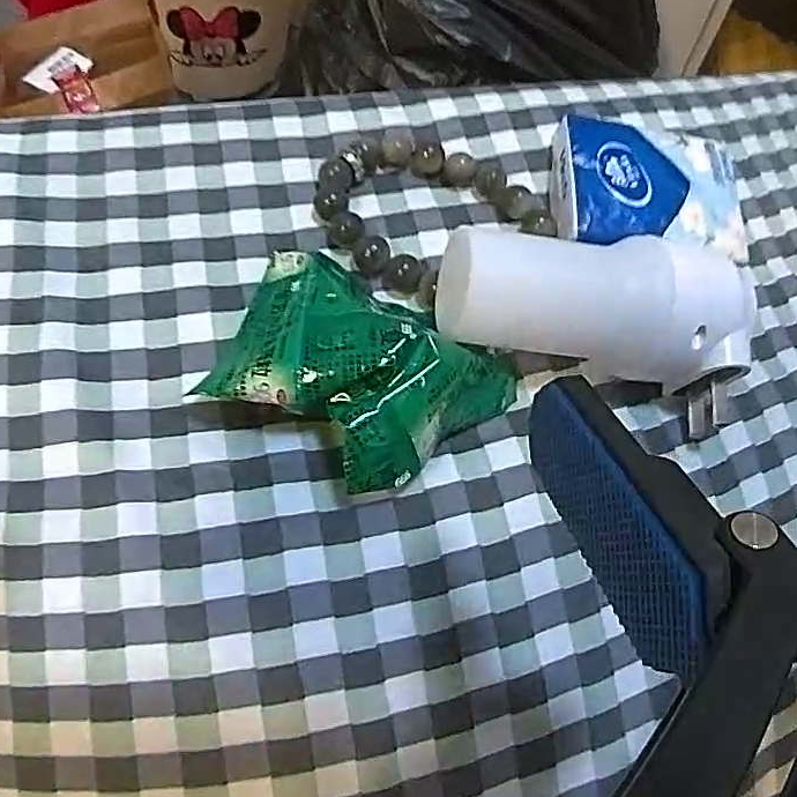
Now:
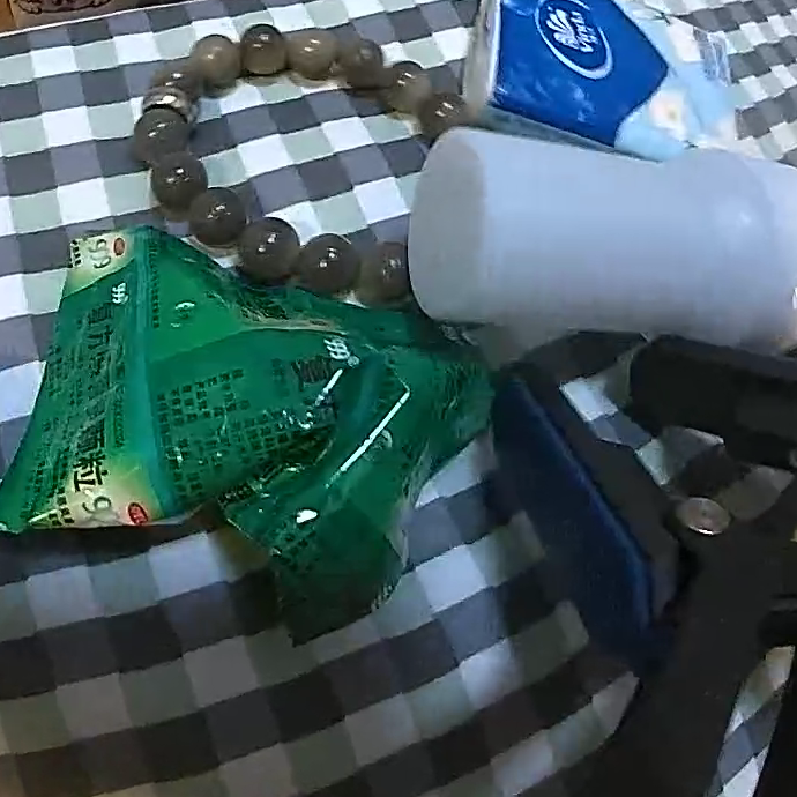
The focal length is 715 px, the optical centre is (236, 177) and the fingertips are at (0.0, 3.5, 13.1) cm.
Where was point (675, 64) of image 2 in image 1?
[692, 177]
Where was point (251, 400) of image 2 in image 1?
[355, 345]
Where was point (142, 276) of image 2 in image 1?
[310, 278]
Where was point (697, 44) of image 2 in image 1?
[708, 157]
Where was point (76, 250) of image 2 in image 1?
[271, 258]
